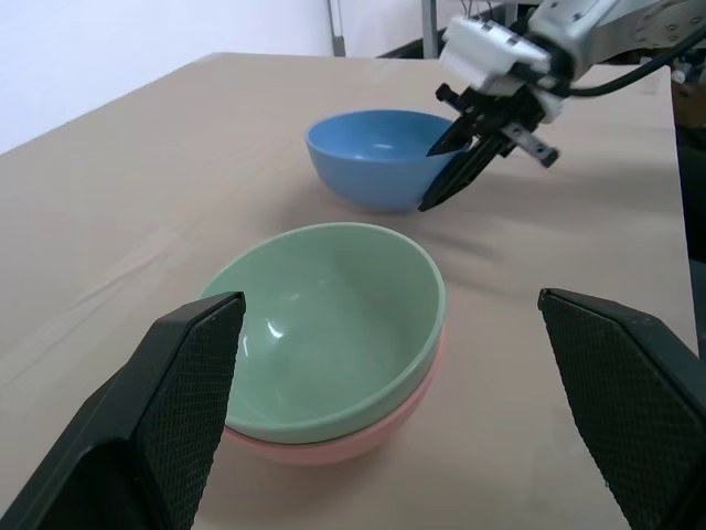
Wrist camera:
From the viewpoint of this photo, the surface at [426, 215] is 15.0 inches away.
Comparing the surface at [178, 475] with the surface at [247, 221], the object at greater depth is the surface at [247, 221].
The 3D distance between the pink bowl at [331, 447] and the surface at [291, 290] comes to 4.8 inches.
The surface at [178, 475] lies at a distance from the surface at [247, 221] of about 14.5 inches.
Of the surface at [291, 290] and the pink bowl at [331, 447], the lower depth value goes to the pink bowl at [331, 447].
